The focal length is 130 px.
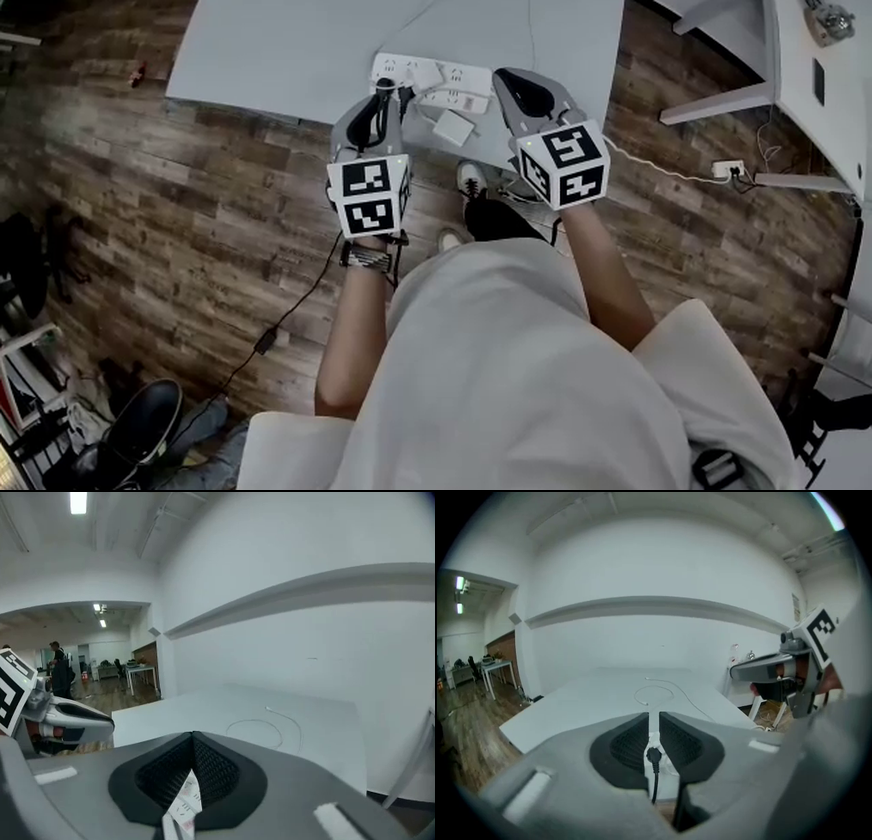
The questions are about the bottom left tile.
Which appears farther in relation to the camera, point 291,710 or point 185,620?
point 185,620

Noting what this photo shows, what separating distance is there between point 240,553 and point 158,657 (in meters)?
2.537

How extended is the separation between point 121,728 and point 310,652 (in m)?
1.218

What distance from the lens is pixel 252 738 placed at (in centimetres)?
42.8

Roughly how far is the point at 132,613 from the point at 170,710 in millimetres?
6129

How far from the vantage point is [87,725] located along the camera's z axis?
10.8 cm

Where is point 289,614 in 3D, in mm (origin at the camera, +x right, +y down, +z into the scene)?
(562, -395, 927)

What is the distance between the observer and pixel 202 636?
1792 millimetres

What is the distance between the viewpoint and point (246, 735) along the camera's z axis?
445 mm

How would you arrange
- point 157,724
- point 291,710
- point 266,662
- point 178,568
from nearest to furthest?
point 157,724
point 291,710
point 266,662
point 178,568

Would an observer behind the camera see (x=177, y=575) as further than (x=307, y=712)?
Yes

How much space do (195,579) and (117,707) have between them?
321.2 centimetres

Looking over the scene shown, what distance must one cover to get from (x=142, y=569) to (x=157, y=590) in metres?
0.618

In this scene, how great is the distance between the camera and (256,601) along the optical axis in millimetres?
1106

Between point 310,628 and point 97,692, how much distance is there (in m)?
5.654

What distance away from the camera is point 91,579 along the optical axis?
1497mm

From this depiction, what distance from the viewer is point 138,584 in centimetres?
215.5

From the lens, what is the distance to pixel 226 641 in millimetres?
1460

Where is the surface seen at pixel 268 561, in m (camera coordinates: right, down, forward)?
(0.406, -0.776, 0.805)

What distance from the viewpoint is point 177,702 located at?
2.630 ft

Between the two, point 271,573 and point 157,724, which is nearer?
point 157,724

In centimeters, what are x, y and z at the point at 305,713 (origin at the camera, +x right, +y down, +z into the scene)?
(43.4, 22.4, 56.2)

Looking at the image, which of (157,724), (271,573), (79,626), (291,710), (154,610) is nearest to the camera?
(157,724)
